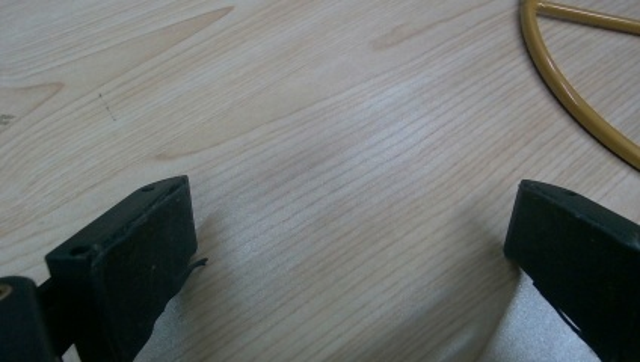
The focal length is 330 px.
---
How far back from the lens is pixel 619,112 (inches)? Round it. 5
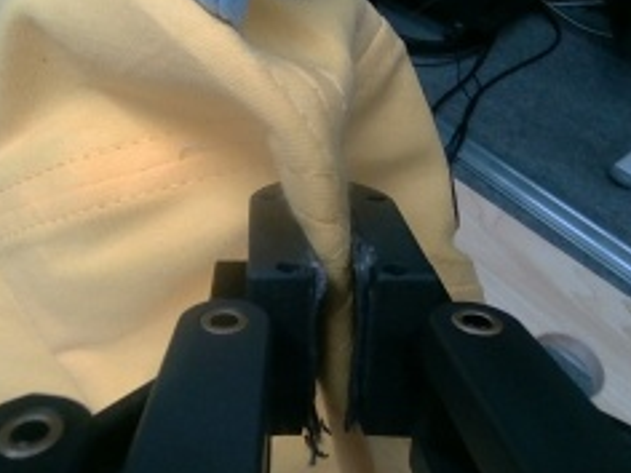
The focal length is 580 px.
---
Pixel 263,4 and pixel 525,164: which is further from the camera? pixel 525,164
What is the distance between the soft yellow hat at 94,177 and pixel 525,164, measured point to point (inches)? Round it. 54
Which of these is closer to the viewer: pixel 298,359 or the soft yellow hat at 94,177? pixel 298,359
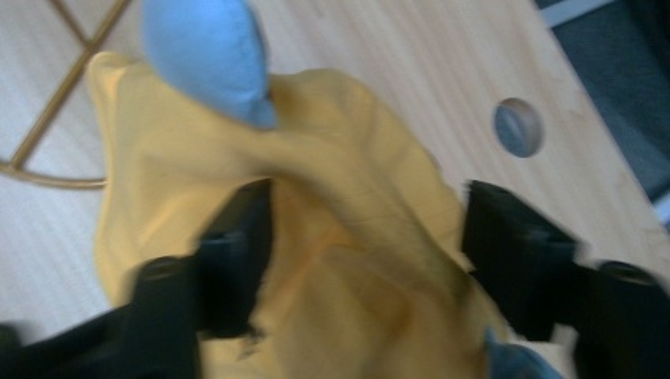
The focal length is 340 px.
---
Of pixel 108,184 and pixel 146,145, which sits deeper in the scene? pixel 108,184
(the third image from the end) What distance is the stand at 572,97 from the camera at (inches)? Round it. 5
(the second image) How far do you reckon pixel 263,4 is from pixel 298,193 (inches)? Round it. 2
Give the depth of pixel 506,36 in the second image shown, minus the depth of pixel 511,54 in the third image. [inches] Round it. 55
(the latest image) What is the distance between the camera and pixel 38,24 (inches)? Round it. 8
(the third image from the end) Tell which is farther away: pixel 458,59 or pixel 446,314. pixel 458,59
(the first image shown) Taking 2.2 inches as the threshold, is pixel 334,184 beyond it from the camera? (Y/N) Y
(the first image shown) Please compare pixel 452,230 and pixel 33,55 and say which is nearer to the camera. pixel 452,230
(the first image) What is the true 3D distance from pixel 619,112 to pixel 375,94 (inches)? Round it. 4
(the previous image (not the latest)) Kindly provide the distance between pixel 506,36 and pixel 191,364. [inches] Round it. 72
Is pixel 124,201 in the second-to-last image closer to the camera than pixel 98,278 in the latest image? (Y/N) Y
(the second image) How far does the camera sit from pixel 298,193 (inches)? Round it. 4
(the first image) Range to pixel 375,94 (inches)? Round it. 5
